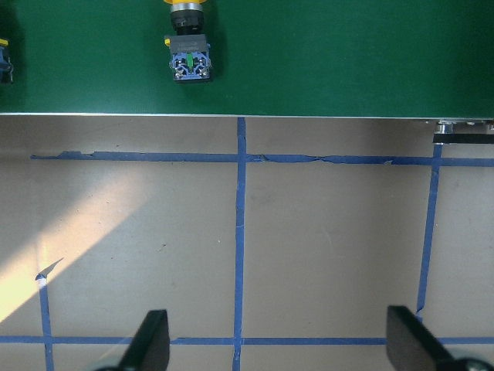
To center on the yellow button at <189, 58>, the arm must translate left.
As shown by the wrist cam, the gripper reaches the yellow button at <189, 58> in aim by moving up.
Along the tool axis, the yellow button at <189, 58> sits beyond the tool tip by 6.8 inches.
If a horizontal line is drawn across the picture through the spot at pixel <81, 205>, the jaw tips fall below it.
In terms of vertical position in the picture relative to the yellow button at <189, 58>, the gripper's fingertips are further down.
